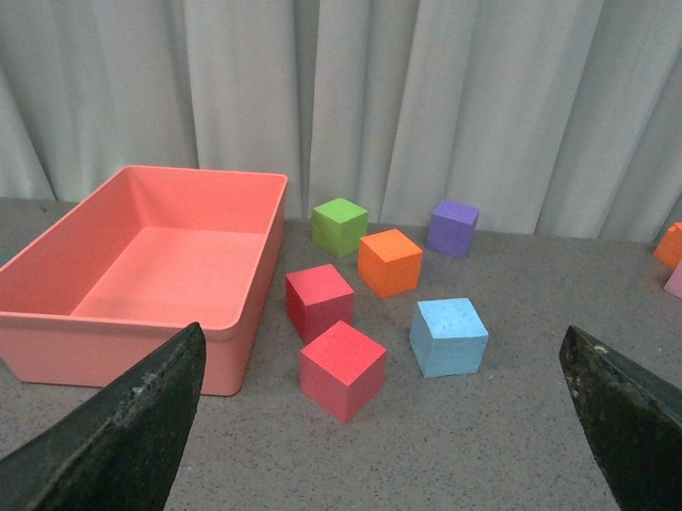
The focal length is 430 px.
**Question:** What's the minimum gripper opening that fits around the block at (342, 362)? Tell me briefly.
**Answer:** A gripper closing on the block at (342, 362) needs an opening of about 8.3 cm.

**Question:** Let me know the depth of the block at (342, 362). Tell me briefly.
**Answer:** Along the camera's viewing axis, the block at (342, 362) is 38.9 cm out.

